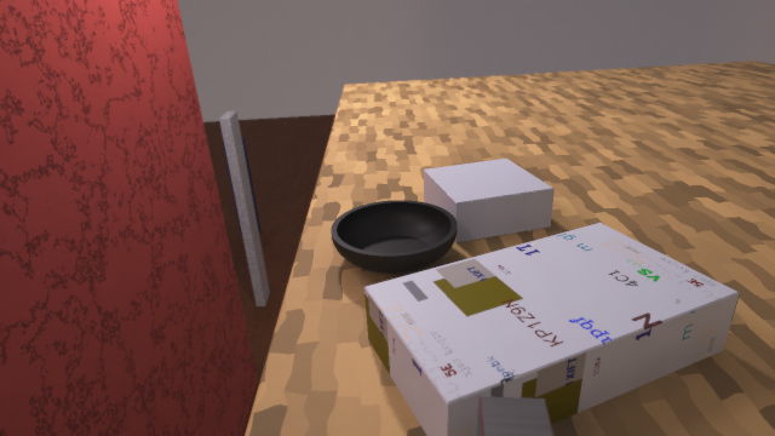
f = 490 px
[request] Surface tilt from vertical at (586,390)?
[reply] 0 degrees
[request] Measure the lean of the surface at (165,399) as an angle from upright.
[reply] 0 degrees
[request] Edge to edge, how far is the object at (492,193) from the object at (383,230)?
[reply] 0.4 centimeters
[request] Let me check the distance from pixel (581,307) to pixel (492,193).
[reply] 16.9 centimeters
